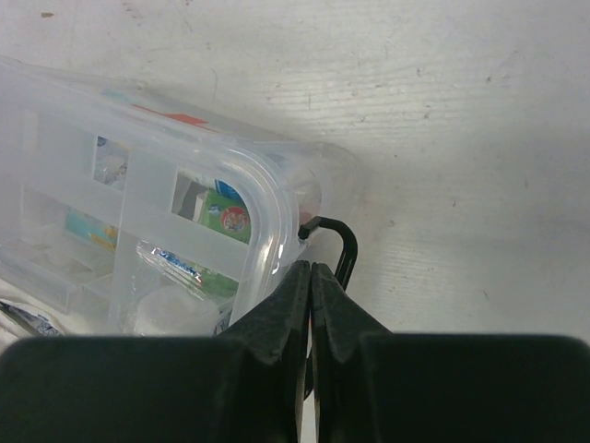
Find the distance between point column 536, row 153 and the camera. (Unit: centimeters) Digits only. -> 20.3
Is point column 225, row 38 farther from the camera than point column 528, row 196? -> Yep
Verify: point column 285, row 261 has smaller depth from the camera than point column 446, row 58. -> Yep
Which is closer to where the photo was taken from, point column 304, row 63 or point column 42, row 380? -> point column 42, row 380
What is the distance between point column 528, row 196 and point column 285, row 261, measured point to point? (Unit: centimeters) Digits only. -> 14.4
